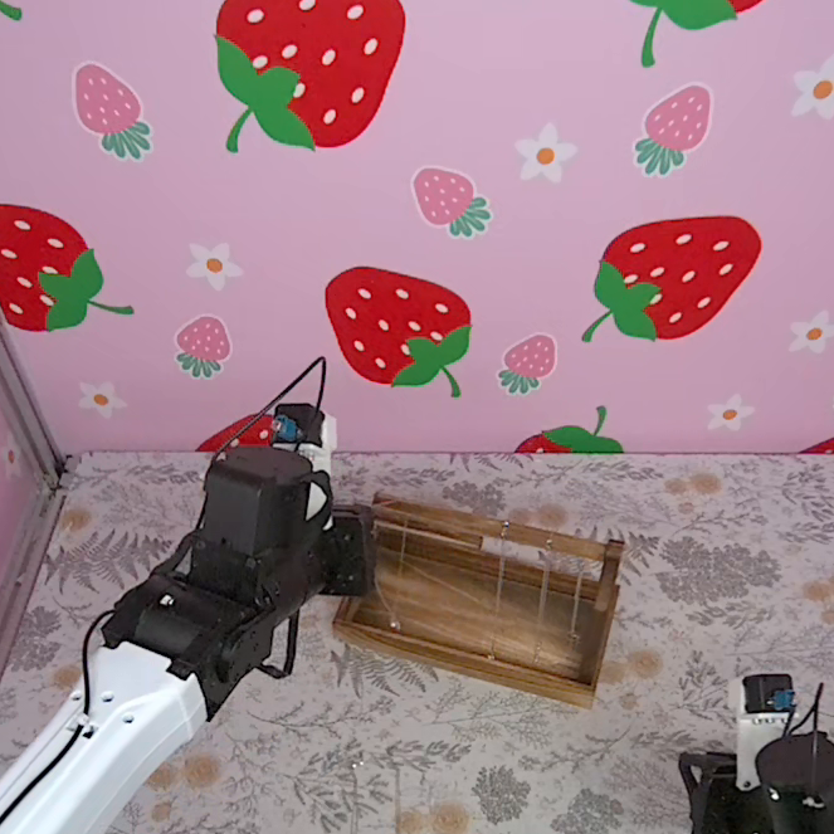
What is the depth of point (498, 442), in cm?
125.9
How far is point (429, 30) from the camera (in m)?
0.866
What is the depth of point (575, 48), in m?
0.883
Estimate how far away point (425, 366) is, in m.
1.168
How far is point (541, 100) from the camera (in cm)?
91.9
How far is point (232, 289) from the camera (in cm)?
108.3
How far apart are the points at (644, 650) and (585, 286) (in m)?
0.433
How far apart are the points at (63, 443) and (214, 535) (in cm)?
78.1
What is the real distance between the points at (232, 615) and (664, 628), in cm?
64.8
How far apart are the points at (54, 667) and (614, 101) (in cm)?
85.4
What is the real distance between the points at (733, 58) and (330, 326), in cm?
51.9
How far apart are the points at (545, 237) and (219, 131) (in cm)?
36.2
